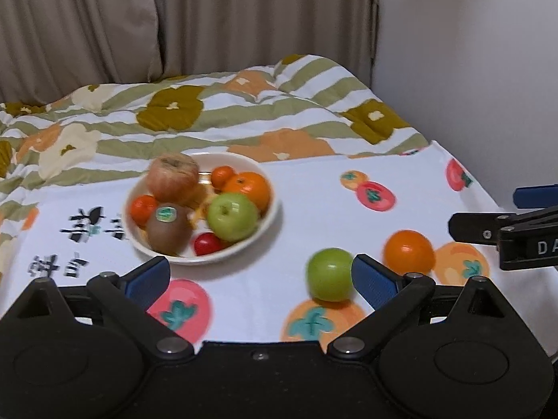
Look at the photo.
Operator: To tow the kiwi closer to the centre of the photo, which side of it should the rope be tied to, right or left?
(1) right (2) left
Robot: 1
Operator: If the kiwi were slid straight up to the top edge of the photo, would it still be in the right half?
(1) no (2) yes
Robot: 1
